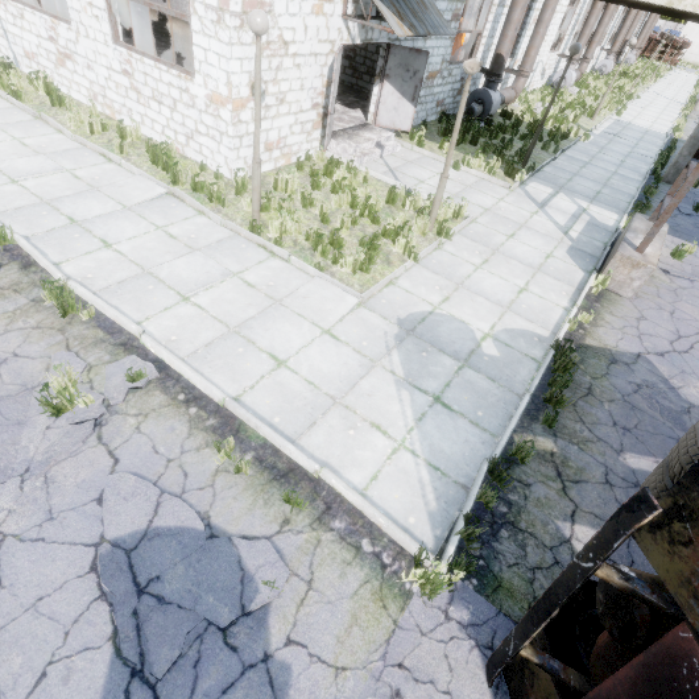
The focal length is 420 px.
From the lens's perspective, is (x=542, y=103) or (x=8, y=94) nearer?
(x=8, y=94)

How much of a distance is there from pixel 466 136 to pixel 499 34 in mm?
6633

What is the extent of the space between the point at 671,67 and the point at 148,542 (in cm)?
7050

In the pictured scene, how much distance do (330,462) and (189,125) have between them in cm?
893

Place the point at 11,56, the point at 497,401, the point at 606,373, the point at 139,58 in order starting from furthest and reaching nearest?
the point at 11,56, the point at 139,58, the point at 606,373, the point at 497,401

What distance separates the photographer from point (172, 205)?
869 cm

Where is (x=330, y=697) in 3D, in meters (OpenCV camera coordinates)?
(-0.16, 2.85, 3.42)

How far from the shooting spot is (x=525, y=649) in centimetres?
309

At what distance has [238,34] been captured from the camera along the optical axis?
8201 millimetres

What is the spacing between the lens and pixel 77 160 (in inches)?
371

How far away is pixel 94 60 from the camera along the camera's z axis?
1075 cm

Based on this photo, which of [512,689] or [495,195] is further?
[495,195]

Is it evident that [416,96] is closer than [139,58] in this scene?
No

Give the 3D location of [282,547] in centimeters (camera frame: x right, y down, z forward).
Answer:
(-67, 199, 420)

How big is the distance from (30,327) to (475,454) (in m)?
6.17

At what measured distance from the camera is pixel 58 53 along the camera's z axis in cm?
1148

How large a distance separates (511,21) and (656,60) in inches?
2295

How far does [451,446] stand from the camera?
5456 millimetres

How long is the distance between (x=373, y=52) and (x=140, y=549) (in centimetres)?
1769

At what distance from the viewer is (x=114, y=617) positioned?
3.52m

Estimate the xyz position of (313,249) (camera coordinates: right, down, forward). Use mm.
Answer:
(-700, -1918, 8189)

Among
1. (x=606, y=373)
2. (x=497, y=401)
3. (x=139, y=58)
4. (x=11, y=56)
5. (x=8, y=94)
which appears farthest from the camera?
(x=11, y=56)

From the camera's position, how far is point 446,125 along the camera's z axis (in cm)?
1522
